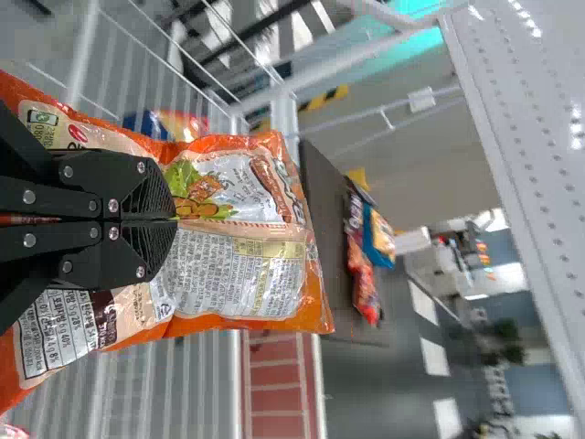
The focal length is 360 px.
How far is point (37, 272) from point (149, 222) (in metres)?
0.051

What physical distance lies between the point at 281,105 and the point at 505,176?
71.04 inches

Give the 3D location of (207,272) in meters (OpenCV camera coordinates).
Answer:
(-0.047, 0.029, 0.192)

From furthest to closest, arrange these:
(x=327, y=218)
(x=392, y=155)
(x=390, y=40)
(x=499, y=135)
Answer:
(x=392, y=155), (x=327, y=218), (x=390, y=40), (x=499, y=135)

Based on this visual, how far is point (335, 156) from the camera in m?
1.961

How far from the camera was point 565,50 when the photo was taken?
376 millimetres

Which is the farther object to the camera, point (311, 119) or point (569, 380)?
point (311, 119)

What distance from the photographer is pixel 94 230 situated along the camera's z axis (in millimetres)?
124

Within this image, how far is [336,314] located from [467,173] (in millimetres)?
1121

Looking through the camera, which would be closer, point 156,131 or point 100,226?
point 100,226

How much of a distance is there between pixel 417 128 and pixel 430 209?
0.627 metres

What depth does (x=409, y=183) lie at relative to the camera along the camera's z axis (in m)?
1.898

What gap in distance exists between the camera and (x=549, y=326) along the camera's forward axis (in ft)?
1.007

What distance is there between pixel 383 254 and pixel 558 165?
4.342 ft

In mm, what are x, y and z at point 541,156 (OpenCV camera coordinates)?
(243, -60, 355)

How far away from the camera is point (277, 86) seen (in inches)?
22.47

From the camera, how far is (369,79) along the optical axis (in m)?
2.046

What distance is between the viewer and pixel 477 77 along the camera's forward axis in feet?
1.356

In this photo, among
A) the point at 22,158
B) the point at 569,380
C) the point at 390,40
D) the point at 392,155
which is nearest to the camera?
the point at 22,158

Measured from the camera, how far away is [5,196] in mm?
92

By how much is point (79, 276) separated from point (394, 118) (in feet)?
6.186

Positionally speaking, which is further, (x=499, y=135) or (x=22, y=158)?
(x=499, y=135)

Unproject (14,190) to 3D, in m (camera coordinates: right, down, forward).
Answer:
(-0.074, -0.007, 0.094)
